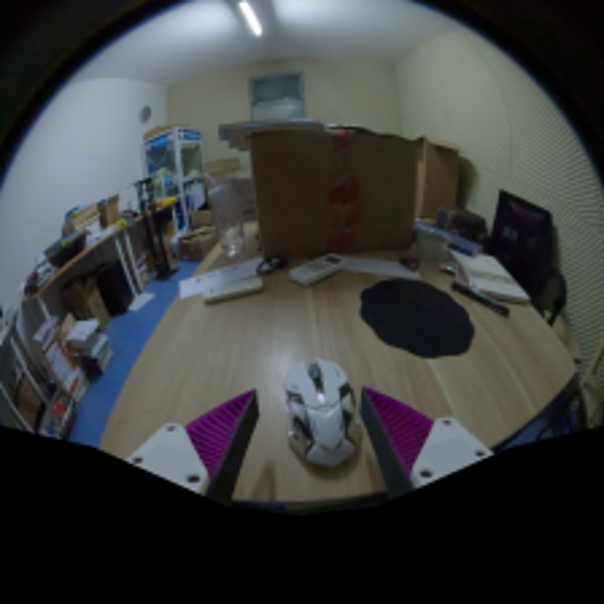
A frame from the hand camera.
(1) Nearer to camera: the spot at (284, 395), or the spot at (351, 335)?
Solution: The spot at (284, 395).
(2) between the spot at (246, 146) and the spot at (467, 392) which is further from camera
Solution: The spot at (246, 146).
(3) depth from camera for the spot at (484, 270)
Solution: 452 millimeters.
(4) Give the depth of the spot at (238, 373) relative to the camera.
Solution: 283 millimeters.
